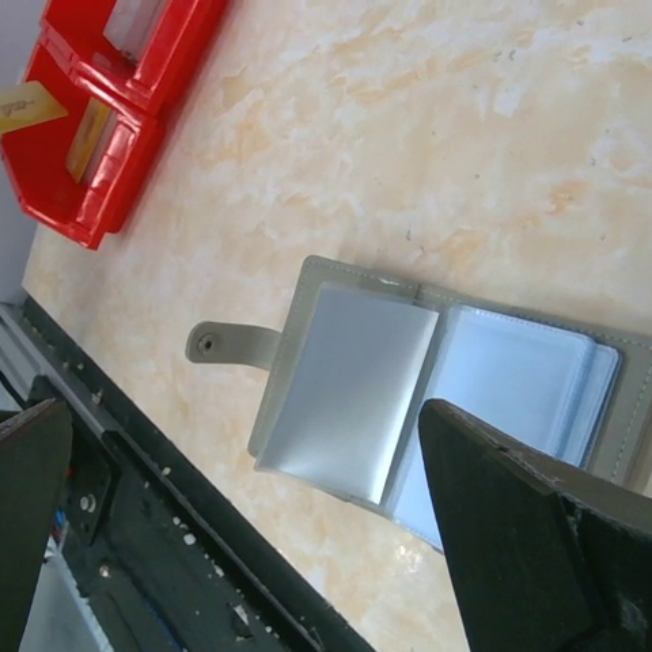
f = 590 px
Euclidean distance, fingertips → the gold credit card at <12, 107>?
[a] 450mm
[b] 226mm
a
